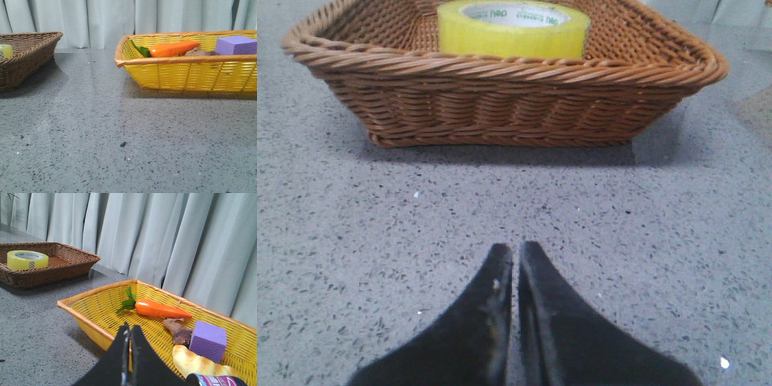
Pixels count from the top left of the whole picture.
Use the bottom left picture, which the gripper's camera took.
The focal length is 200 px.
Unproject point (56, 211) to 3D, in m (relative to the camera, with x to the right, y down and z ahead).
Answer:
(-0.359, -0.361, 0.968)

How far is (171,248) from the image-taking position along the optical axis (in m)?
0.68

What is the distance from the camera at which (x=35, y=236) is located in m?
1.11

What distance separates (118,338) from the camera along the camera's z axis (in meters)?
0.09

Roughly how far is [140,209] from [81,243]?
13.16 inches

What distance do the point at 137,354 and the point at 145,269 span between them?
0.67 metres

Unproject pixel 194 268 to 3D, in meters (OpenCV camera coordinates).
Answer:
(0.222, -0.057, 0.683)

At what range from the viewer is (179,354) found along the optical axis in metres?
0.36

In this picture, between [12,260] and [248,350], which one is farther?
[12,260]

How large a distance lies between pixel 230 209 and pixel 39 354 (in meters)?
0.61

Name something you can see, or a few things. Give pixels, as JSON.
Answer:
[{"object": "yellow basket", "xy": [93, 321]}]

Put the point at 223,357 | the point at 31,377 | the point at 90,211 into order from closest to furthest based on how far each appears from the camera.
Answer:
the point at 31,377
the point at 223,357
the point at 90,211

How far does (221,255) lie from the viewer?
0.60m

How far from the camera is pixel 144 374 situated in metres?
0.07

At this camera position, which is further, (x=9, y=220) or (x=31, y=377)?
(x=9, y=220)

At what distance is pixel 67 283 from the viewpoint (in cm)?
61.6

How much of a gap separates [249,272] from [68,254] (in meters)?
0.64

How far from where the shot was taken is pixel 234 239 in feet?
1.89
